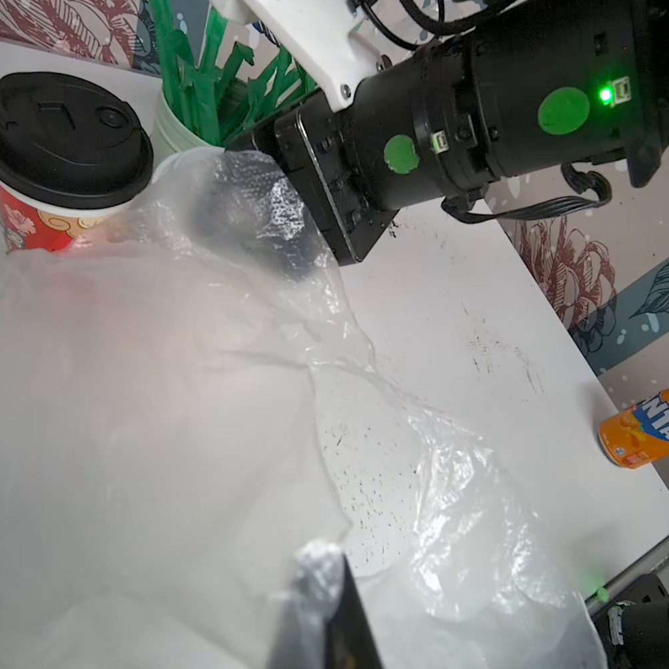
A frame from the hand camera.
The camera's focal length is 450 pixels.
To center the black lid @ (59, 137) on the tool axis, the gripper moves 133 millimetres left and 60 millimetres up.
Depth-wise, along the approach, the black lid @ (59, 137) lies in front of the fingers by 186 millimetres.
